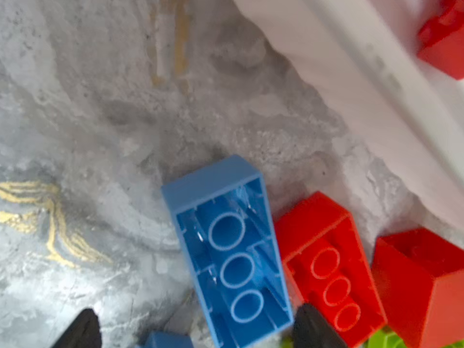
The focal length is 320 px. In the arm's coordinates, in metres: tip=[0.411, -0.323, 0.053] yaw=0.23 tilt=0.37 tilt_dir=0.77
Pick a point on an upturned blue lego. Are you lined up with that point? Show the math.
Upturned blue lego: pixel (225, 257)
Where the gripper would land: (161, 251)
Gap right in the picture ~ 0.017 m
Gap up in the picture ~ 0.008 m
Picture right, in the arm's axes = (cos(yaw), sin(yaw)) = (cos(0.23), sin(0.23)) = (0.974, 0.228)
Picture up, in the arm's axes = (-sin(yaw), cos(yaw)) = (-0.228, 0.974)
Move = gap right * picture right + gap up * picture up = 0.017 * (0.974, 0.228) + 0.008 * (-0.228, 0.974) = (0.015, 0.012) m
New position = tip + move = (0.411, -0.323) + (0.015, 0.012) = (0.426, -0.311) m
Length of the move = sqrt(0.015**2 + 0.012**2) = 0.019 m
Lined up (within 0.02 m)? 0.019 < 0.02, so yes
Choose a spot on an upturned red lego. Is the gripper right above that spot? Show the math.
Upturned red lego: pixel (329, 267)
Where the gripper would land: (161, 251)
Gap right in the picture ~ 0.064 m
Gap up in the picture ~ -0.007 m
Picture right, in the arm's axes = (cos(yaw), sin(yaw)) = (cos(0.23), sin(0.23)) = (0.974, 0.228)
Picture up, in the arm's axes = (-sin(yaw), cos(yaw)) = (-0.228, 0.974)
Move = gap right * picture right + gap up * picture up = 0.064 * (0.974, 0.228) + (-0.007) * (-0.228, 0.974) = (0.064, 0.008) m
New position = tip + move = (0.411, -0.323) + (0.064, 0.008) = (0.475, -0.315) m
Length of the move = sqrt(0.064**2 + 0.008**2) = 0.064 m
Lined up (within 0.02 m)? 0.064 >= 0.02, so no
